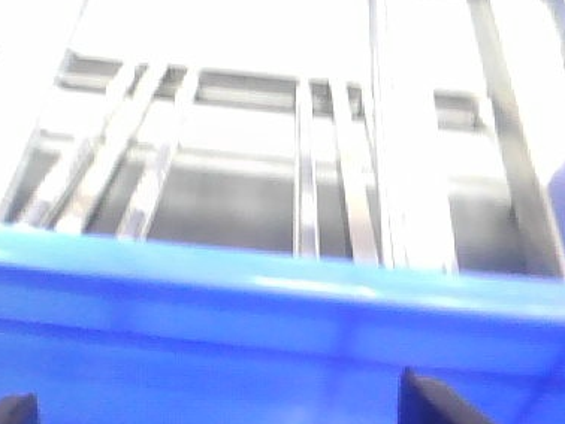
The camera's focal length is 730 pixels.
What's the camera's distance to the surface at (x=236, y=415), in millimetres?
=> 259 mm
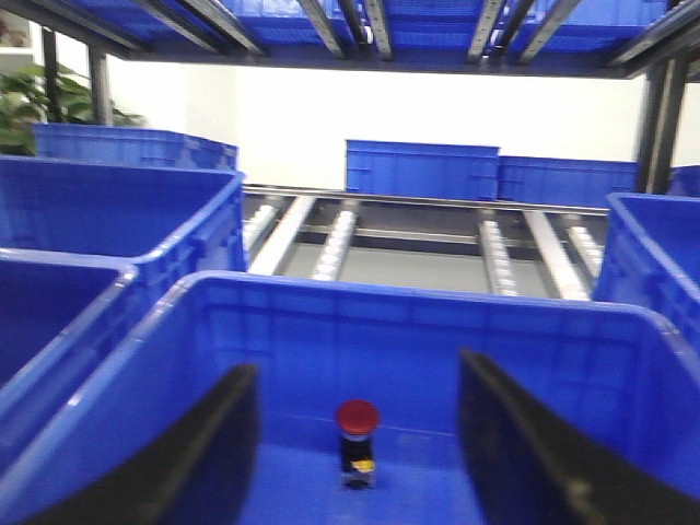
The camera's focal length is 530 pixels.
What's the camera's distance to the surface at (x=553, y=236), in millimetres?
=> 954 mm
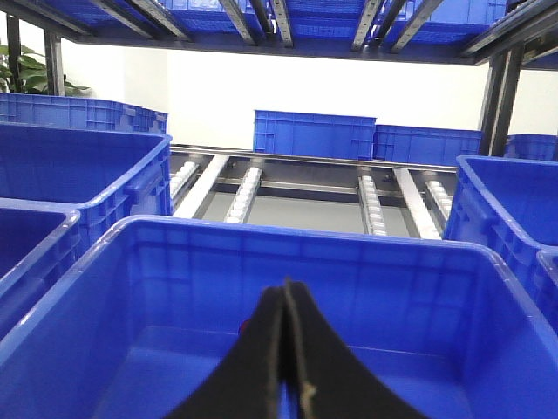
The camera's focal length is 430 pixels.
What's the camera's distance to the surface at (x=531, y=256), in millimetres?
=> 478 mm
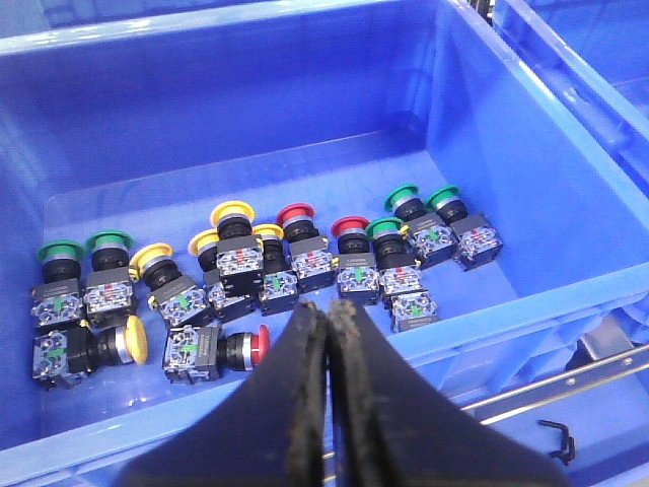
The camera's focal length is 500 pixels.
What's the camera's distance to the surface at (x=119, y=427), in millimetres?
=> 219 mm
